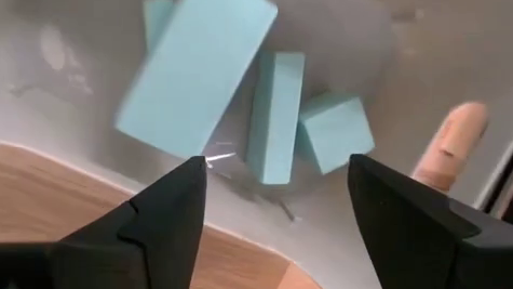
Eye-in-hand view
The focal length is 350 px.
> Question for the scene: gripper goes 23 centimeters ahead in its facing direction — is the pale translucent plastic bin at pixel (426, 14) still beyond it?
no
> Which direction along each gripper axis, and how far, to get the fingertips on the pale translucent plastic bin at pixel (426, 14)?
right: 8.4 centimeters; up: 3.7 centimeters; forward: 9.8 centimeters
